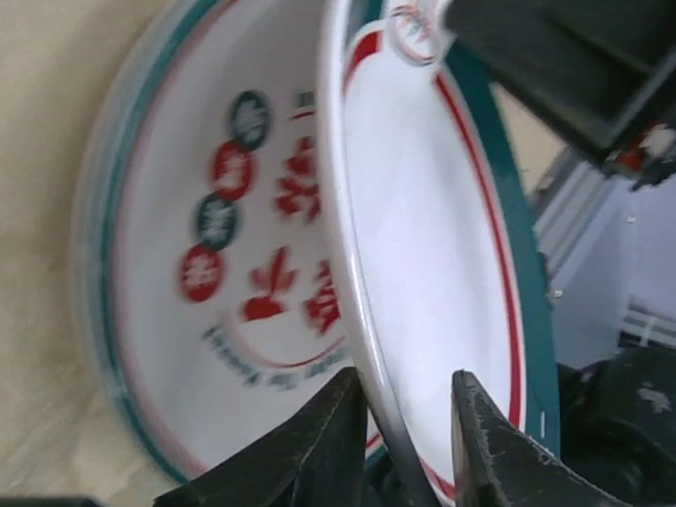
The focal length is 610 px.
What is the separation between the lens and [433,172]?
8.90 inches

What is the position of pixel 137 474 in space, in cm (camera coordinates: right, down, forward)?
(-6.9, 7.7, 22.1)

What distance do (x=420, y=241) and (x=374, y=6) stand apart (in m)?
0.078

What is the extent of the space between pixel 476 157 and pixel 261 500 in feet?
0.658

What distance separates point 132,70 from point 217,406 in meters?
0.107

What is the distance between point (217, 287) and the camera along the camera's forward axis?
20.7cm

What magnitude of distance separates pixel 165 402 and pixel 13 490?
0.049 metres

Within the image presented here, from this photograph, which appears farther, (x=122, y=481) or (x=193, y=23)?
(x=122, y=481)

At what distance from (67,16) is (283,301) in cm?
11.1

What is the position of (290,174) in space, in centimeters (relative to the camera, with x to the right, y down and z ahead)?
(-1.6, -2.8, 21.9)

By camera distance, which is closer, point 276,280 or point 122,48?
point 122,48

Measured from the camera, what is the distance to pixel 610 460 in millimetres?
287

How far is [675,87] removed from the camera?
181mm

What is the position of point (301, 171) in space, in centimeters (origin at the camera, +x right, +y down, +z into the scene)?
(-1.2, -2.9, 22.2)

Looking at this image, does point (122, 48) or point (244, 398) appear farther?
point (244, 398)

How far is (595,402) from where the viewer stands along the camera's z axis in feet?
0.994

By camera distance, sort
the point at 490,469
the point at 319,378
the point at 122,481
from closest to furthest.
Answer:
1. the point at 490,469
2. the point at 122,481
3. the point at 319,378

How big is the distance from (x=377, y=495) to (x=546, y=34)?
25.9 centimetres

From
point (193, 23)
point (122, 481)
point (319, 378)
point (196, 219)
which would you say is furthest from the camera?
point (319, 378)

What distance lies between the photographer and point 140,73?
172mm

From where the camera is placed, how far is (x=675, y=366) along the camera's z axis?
0.313m

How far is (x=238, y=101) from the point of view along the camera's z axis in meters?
0.196

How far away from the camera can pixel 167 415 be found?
191mm
